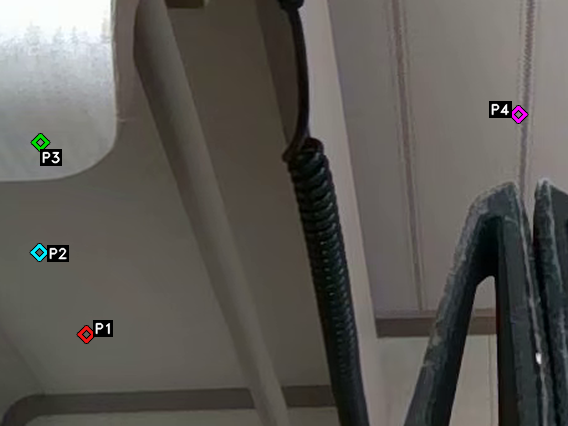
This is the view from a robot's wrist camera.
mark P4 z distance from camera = 84.2 cm
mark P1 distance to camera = 107.4 cm
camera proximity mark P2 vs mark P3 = Mark P3
